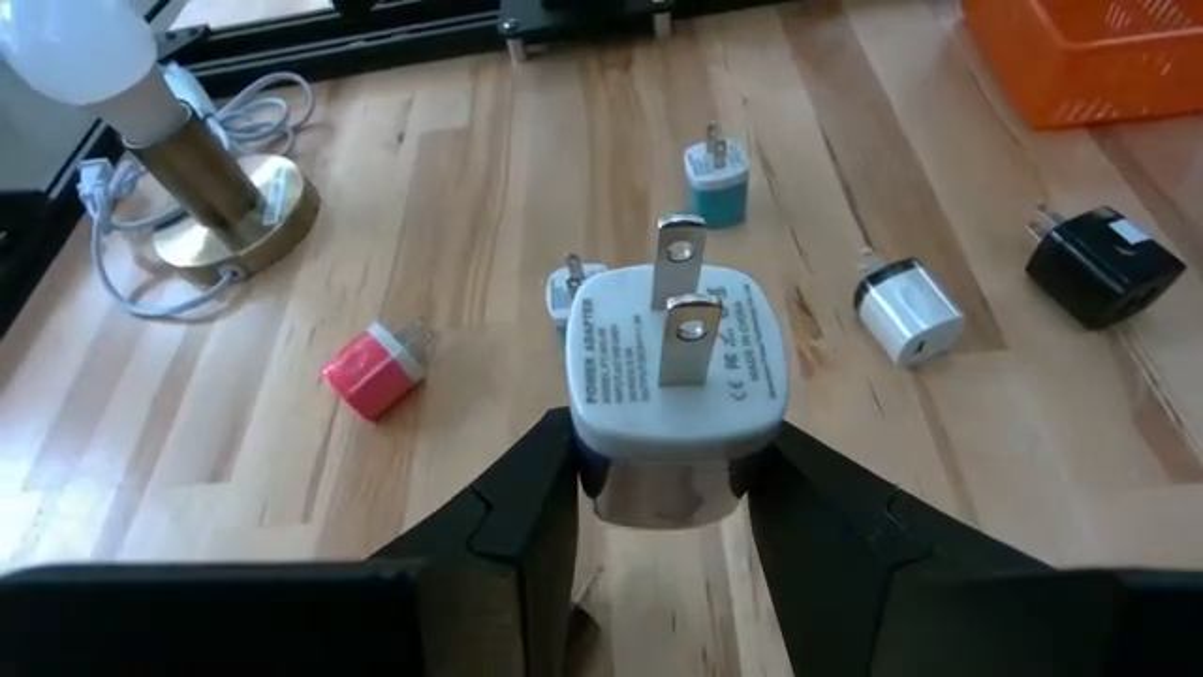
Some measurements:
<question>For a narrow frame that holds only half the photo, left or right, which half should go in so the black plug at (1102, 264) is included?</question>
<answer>Right</answer>
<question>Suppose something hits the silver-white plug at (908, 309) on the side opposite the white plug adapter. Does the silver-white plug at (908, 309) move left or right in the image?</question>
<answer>Left</answer>
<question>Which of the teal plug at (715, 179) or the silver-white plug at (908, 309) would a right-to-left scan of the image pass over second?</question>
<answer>The teal plug</answer>
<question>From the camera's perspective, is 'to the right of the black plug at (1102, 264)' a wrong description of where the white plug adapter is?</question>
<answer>Yes</answer>
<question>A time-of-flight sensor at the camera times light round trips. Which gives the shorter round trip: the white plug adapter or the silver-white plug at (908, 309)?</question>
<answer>The white plug adapter</answer>
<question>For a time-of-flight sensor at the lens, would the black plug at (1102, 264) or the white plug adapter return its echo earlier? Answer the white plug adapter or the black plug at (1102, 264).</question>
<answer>The white plug adapter</answer>
